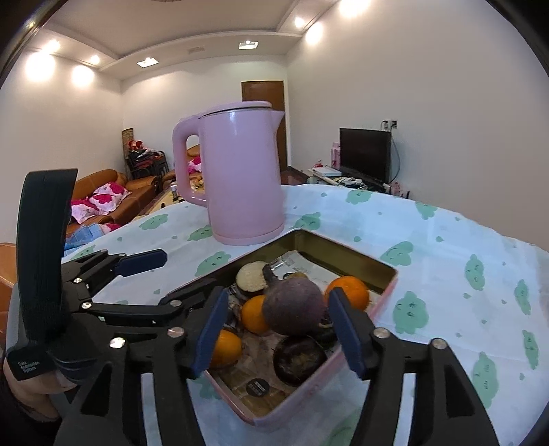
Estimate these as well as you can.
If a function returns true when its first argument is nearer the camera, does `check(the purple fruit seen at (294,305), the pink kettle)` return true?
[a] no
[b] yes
b
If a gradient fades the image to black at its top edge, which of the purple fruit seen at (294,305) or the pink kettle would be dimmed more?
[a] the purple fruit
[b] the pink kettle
b
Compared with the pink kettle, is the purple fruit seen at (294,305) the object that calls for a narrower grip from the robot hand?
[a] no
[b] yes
b
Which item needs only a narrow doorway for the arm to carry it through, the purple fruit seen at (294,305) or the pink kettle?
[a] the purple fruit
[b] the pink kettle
a
